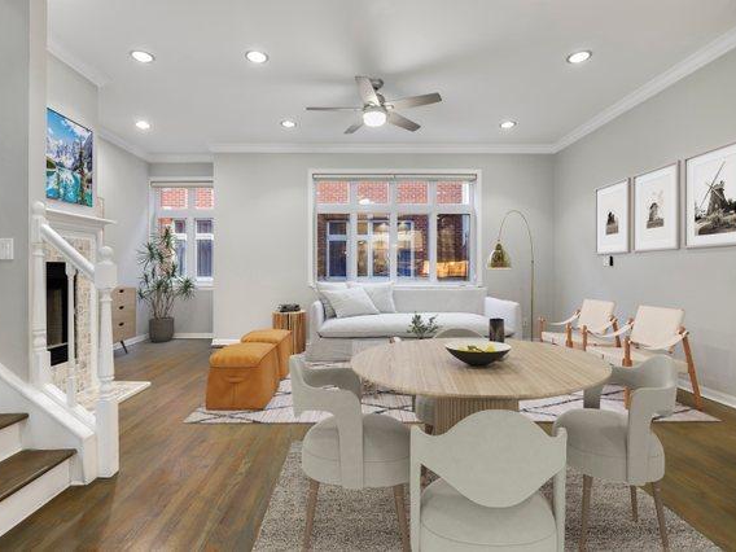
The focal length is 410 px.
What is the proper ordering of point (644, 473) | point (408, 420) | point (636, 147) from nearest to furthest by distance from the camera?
point (644, 473), point (408, 420), point (636, 147)

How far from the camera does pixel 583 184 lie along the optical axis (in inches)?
210

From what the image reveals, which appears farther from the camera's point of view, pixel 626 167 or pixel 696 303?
pixel 626 167

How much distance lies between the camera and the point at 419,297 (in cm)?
567

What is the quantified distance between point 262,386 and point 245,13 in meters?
2.79

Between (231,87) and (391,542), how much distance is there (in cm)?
405

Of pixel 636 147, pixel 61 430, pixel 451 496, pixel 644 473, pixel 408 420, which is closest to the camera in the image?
pixel 451 496

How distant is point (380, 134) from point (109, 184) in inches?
147

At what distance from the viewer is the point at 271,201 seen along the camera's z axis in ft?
19.2

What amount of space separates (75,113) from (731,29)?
5392mm

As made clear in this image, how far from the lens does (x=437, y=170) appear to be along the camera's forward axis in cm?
591

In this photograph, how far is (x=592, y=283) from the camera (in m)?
5.13

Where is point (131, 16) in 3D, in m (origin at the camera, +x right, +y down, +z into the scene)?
(-1.71, -1.87, 2.86)

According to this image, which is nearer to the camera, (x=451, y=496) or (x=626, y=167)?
(x=451, y=496)

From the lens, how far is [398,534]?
5.63 ft

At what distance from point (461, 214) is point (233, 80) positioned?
143 inches

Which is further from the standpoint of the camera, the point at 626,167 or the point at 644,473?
the point at 626,167

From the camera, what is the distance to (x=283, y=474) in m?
2.22

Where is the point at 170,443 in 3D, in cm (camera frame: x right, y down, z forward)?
(-128, 109, 258)

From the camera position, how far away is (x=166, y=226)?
658 cm

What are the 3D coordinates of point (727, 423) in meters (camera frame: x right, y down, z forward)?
(2.57, 1.05, 3.00)

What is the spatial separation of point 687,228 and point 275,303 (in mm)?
4790

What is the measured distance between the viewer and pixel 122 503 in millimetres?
1913
